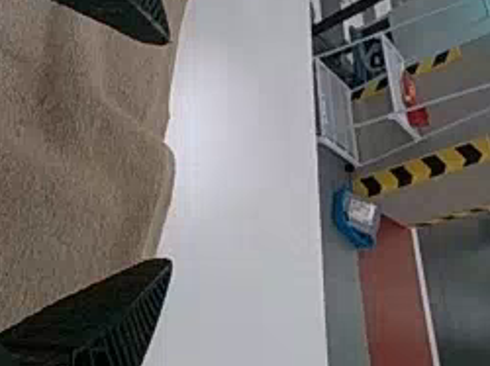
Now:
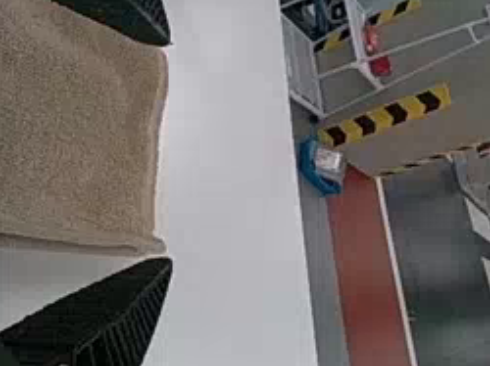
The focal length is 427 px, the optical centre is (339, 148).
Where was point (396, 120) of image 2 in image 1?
[434, 172]
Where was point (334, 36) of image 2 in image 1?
[372, 85]
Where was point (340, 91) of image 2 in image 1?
[376, 141]
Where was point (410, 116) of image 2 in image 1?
[449, 168]
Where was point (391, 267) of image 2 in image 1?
[425, 326]
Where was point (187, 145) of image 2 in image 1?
[194, 255]
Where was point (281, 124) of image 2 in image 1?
[307, 211]
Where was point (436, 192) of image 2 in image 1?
[475, 245]
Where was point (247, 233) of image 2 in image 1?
[260, 356]
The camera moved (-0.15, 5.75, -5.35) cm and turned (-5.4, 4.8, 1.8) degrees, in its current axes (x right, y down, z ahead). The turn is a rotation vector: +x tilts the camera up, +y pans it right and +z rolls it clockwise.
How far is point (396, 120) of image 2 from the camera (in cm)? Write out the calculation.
Same point in image 1: (434, 172)
Lens distortion: small
With the camera's turn undone = (434, 172) rotated by (5.4, -4.8, -1.8) degrees = (397, 129)
Disparity in y = 129 - 120 = 9 px, too small to triangulate
Depth by eye ~ 236.5 cm
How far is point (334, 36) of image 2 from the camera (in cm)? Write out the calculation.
Same point in image 1: (372, 85)
Lens distortion: small
With the camera's turn undone = (372, 85) rotated by (5.4, -4.8, -1.8) degrees = (334, 43)
Disparity in y = 43 - 36 = 7 px, too small to triangulate
Depth by eye ~ 270.2 cm
